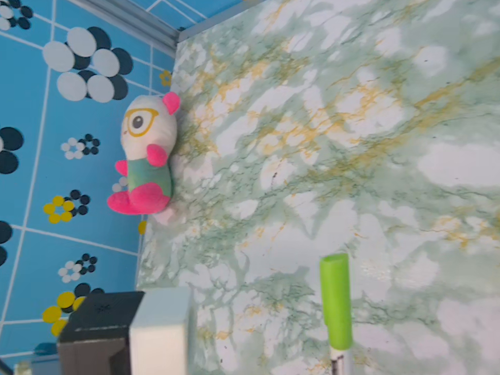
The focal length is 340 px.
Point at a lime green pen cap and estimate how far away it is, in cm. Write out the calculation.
Location: (335, 274)
Edges: (333, 254), (338, 349)
Apparent size = √((338 − 333)² + (349 − 254)²) = 95 px
Actual size ≈ 4.2 cm
Distance = focal length × actual size / apparent size = 340 × 4.2 / 95 = 15.0 cm
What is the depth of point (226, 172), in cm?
51.1
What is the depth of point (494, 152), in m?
0.283
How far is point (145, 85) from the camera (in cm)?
71.5
